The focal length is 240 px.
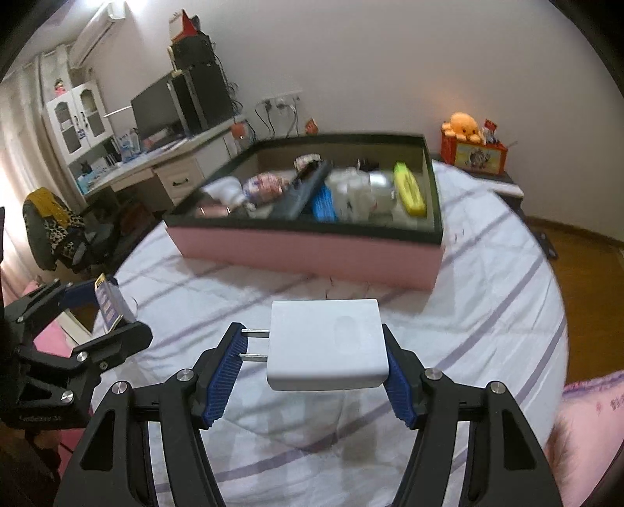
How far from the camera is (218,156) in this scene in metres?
1.061

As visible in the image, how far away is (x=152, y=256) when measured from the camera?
0.945 ft

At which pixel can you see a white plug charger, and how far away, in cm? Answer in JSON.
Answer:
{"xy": [325, 346], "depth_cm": 9.2}

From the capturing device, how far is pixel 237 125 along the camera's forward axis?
1011 millimetres

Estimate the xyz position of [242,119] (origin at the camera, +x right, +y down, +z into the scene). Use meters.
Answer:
(-0.380, -0.871, 1.192)

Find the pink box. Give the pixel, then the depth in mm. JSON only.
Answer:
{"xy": [307, 249], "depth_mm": 190}

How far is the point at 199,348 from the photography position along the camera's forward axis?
17.5 centimetres

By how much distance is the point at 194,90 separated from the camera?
0.843 metres

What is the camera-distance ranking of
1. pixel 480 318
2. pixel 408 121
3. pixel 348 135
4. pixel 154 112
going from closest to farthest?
pixel 480 318 → pixel 348 135 → pixel 408 121 → pixel 154 112

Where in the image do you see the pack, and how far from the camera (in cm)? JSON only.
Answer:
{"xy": [109, 302], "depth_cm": 11.7}

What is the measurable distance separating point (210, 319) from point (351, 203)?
16.3 centimetres

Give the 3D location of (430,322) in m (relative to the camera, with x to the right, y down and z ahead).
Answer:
(0.088, 0.039, 0.154)

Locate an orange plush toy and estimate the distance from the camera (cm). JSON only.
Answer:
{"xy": [463, 127], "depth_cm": 77.5}

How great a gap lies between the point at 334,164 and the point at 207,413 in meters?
0.369

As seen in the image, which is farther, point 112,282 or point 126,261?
point 126,261

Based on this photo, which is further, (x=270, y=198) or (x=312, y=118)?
(x=312, y=118)

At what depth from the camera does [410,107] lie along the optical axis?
95.0 centimetres

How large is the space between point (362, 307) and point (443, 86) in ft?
4.342

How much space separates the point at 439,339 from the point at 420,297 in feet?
0.126

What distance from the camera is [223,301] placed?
0.683ft

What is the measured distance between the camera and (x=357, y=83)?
0.938 meters
